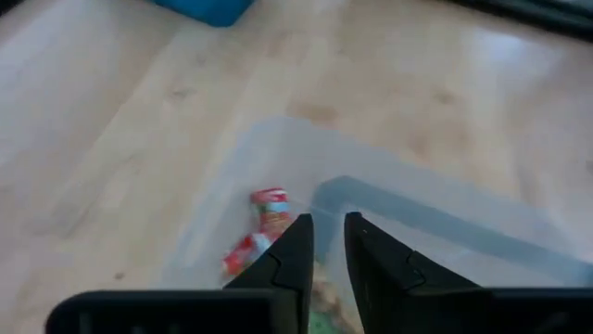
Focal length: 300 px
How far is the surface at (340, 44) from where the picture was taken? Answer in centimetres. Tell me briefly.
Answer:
Measured from the camera, the surface at (340, 44) is 35.9 cm away.
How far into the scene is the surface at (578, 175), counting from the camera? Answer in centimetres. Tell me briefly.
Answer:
The range from the camera to the surface at (578, 175) is 30.7 cm.
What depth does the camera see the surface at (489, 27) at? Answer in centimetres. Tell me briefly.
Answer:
The range from the camera to the surface at (489, 27) is 43.4 cm.
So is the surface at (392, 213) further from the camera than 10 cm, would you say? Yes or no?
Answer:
Yes.
